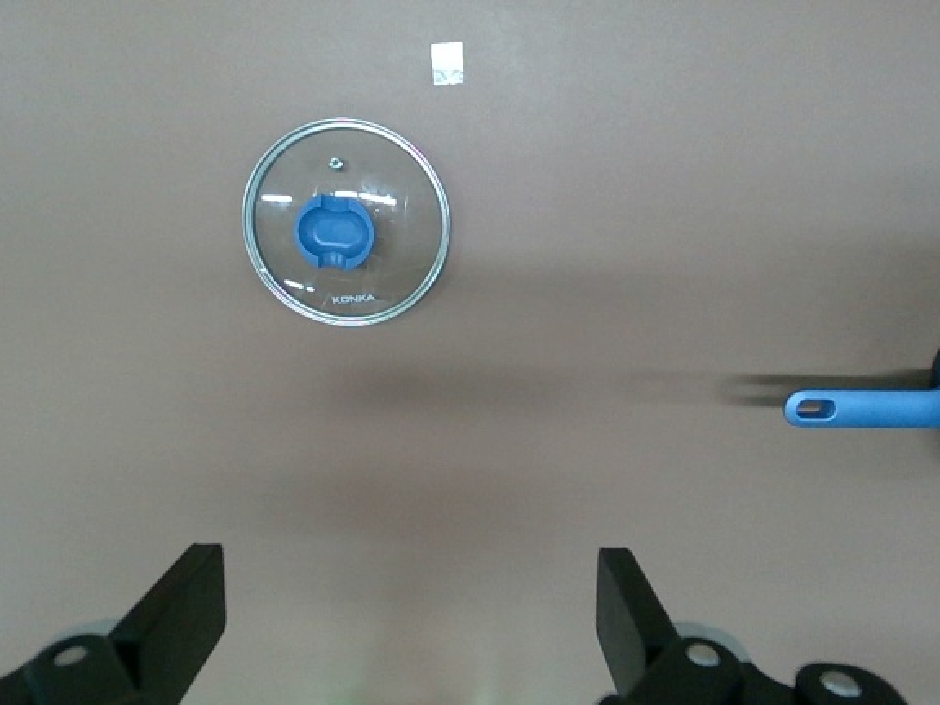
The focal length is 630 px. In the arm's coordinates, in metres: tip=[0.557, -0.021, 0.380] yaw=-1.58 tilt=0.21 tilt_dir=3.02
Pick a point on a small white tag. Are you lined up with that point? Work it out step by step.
Small white tag: pixel (446, 56)
Going straight down, the gripper lands at: (451, 260)
Offset right in the picture ≈ -0.001 m
Offset up in the picture ≈ 0.162 m
Picture right, in the arm's axes = (cos(yaw), sin(yaw)) = (cos(-1.58), sin(-1.58)) = (-0.009, -1.000)
Picture up, in the arm's axes = (-sin(yaw), cos(yaw)) = (1.000, -0.009)
Move = offset right · picture right + offset up · picture up = -0.001 · (-0.009, -1.000) + 0.162 · (1.000, -0.009) = (0.162, 0.000) m
Target = tip + move = (0.557, -0.021) + (0.162, 0.000) = (0.719, -0.021) m
Length of the move = √(0.162² + 0.000²) = 0.162 m
Lined up (within 0.02 m)? 0.162 ≥ 0.02, so no
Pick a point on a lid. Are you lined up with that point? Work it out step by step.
Lid: pixel (345, 206)
Going straight down, the gripper lands at: (451, 260)
Offset right in the picture ≈ -0.080 m
Offset up in the picture ≈ 0.051 m
Picture right, in the arm's axes = (cos(yaw), sin(yaw)) = (cos(-1.58), sin(-1.58)) = (-0.009, -1.000)
Picture up, in the arm's axes = (-sin(yaw), cos(yaw)) = (1.000, -0.009)
Move = offset right · picture right + offset up · picture up = -0.080 · (-0.009, -1.000) + 0.051 · (1.000, -0.009) = (0.052, 0.080) m
Target = tip + move = (0.557, -0.021) + (0.052, 0.080) = (0.609, 0.059) m
Length of the move = √(0.052² + 0.080²) = 0.095 m
Lined up (within 0.02 m)? 0.095 ≥ 0.02, so no
